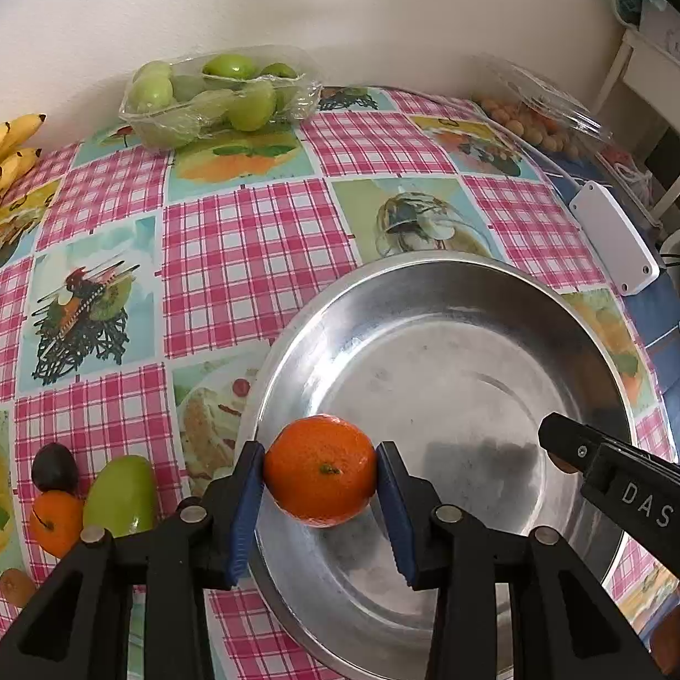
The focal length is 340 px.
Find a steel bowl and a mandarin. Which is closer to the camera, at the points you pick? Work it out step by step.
Steel bowl: at (429, 294), depth ≈ 18.0 cm
Mandarin: at (321, 469), depth ≈ 10.1 cm
Compare the depths: 10.1 < 18.0
Answer: mandarin
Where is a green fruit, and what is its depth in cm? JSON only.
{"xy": [120, 496], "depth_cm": 12.1}
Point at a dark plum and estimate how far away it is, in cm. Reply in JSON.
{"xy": [54, 467], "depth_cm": 13.0}
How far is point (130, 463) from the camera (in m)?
0.131
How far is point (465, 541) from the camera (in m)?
0.066
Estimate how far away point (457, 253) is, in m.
0.171
